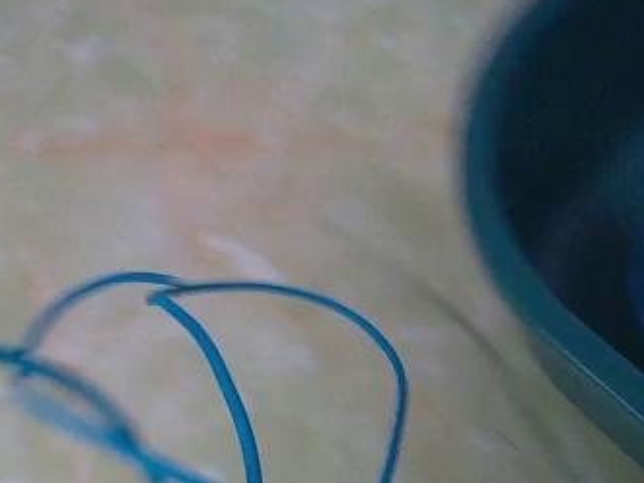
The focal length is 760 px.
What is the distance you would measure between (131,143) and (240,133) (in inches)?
1.43

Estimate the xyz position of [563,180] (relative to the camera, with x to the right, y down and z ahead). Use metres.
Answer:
(0.055, -0.014, 0.180)

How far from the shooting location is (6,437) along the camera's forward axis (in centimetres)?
19.9

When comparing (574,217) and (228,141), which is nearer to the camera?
(574,217)

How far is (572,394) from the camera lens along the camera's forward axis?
0.539ft

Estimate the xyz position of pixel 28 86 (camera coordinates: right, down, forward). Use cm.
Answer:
(-10.3, -5.4, 26.1)

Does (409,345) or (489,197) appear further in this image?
(409,345)

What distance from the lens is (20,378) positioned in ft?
0.679

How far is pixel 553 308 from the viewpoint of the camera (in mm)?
117

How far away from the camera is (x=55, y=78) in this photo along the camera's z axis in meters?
0.259

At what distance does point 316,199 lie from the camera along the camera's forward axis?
0.214 m

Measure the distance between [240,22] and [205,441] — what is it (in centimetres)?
13.8

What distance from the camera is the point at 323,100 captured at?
22.9 cm

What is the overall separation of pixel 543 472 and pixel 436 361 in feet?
0.114

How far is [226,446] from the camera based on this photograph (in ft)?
0.608

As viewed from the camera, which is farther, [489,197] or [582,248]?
[582,248]

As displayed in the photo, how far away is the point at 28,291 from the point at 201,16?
10.8 cm

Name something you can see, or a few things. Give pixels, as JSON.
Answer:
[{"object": "thin blue cable", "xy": [238, 402]}]
